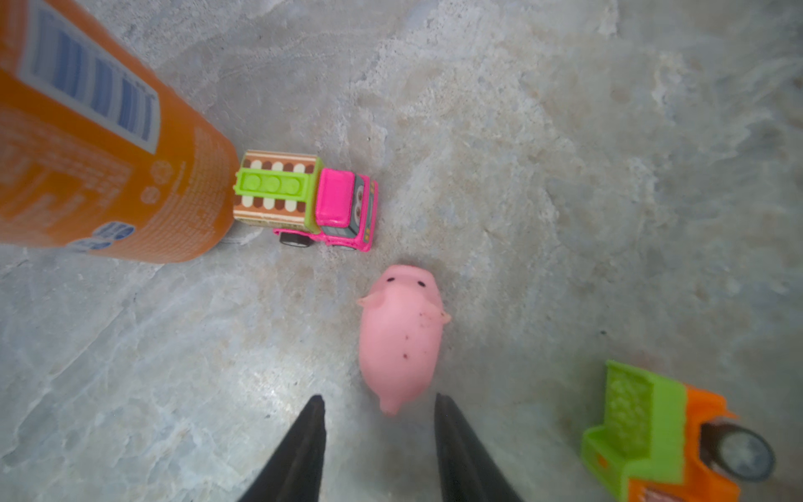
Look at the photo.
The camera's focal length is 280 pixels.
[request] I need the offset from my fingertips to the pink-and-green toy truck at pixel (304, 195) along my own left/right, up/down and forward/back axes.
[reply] 0.026 m to the left, 0.059 m up, 0.037 m forward
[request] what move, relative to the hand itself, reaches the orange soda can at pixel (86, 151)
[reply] 0.071 m to the left, 0.077 m up, 0.012 m forward
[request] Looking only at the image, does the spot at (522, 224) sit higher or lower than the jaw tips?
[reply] Higher
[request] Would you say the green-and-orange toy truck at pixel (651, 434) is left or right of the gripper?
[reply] Right
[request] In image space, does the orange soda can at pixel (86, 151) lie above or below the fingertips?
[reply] Above
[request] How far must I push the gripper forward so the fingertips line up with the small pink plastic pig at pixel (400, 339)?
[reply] 0.011 m
